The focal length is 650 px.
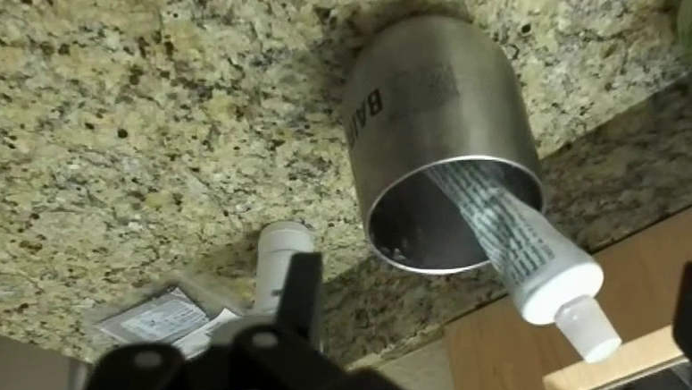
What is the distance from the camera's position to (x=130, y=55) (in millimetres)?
336

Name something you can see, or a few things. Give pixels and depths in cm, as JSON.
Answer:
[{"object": "cup", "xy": [438, 103], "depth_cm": 27.7}, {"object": "toothpaste tube", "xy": [528, 254], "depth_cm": 26.2}]

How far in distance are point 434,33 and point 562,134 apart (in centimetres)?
13.9

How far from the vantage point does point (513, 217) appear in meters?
0.274

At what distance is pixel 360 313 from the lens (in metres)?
0.476

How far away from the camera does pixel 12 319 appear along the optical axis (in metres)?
0.513

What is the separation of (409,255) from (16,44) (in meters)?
0.215

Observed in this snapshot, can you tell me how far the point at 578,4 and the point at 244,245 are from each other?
0.877 feet

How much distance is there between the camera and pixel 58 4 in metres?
0.313

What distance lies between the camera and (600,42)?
344 mm

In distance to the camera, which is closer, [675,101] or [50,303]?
[675,101]

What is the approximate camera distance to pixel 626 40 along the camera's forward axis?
344mm

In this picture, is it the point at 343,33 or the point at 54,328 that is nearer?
the point at 343,33

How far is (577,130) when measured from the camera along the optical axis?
395mm

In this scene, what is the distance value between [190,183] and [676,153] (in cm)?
28.5

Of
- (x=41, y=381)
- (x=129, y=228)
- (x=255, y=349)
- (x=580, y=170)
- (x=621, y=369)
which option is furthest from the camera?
(x=41, y=381)

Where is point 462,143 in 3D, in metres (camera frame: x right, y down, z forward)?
(0.048, -0.021, 0.268)

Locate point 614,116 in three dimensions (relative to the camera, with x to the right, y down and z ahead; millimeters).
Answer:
(162, -47, 388)
